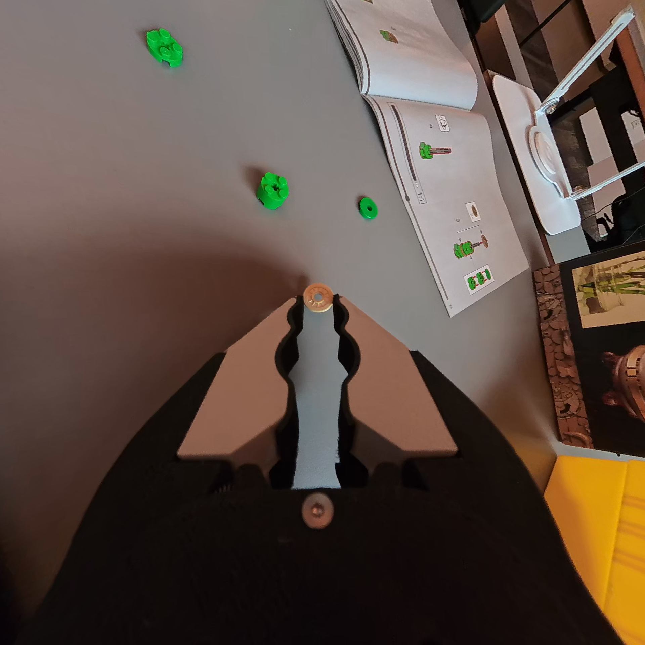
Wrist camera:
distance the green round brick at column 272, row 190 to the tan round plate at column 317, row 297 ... 6.3 cm
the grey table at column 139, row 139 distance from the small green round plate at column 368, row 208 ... 13.9 cm
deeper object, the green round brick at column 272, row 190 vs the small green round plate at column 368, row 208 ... the small green round plate
